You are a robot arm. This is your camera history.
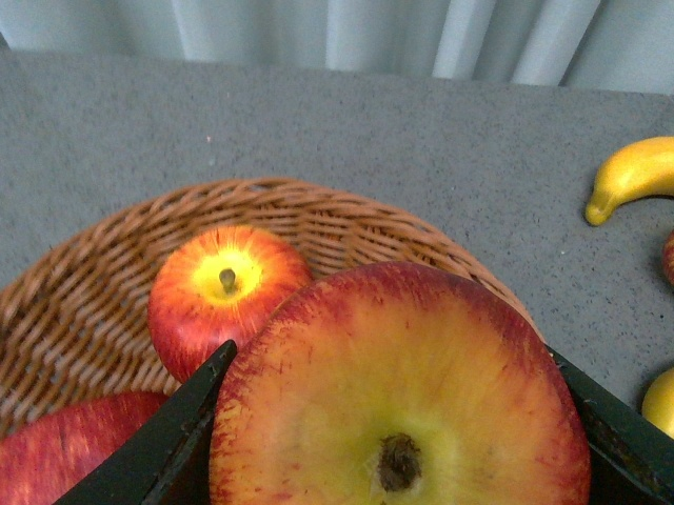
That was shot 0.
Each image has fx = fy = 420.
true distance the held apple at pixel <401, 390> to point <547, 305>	225 mm
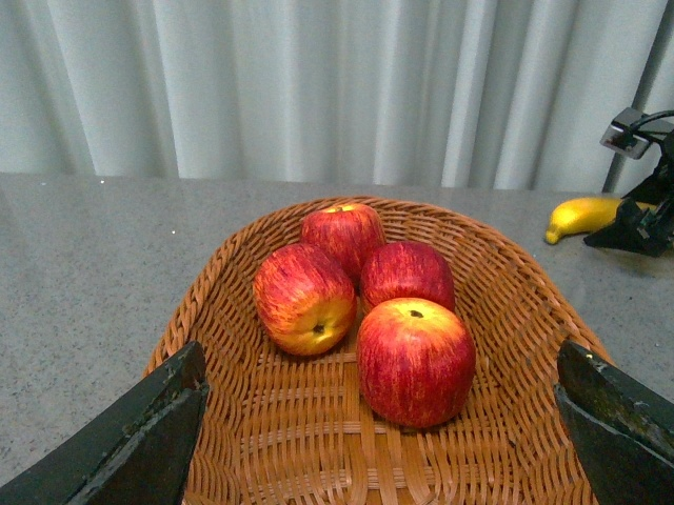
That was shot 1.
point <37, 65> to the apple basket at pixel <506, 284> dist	704 mm
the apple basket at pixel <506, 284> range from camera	309 mm
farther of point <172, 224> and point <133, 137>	Point <133, 137>
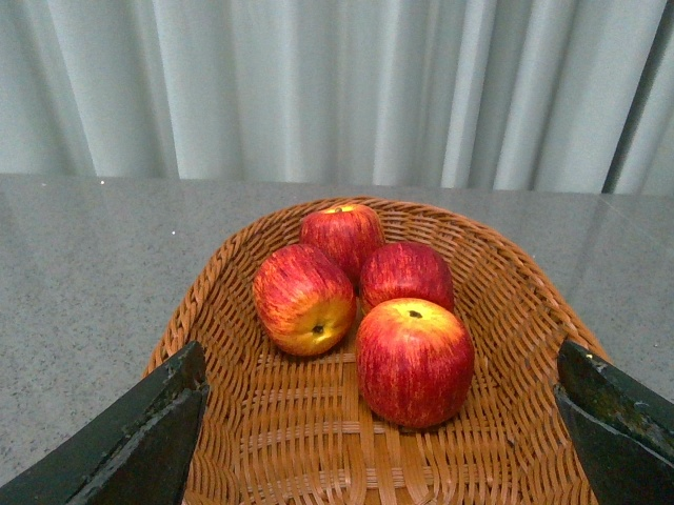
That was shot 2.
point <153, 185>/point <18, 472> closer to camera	Point <18, 472>
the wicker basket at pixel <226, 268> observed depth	303 mm
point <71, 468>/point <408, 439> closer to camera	Point <71, 468>
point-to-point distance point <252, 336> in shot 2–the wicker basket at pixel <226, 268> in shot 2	52 mm
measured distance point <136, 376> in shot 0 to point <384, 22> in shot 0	351 mm
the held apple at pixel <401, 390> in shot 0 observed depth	66 mm
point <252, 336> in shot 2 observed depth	301 mm
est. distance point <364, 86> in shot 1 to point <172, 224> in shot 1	325 mm
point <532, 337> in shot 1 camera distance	265 mm
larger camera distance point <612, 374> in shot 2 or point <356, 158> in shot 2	Point <356, 158> in shot 2
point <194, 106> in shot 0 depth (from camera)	354 mm
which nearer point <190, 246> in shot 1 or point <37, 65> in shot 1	Point <190, 246> in shot 1
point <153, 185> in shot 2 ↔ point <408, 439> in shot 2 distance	536 mm
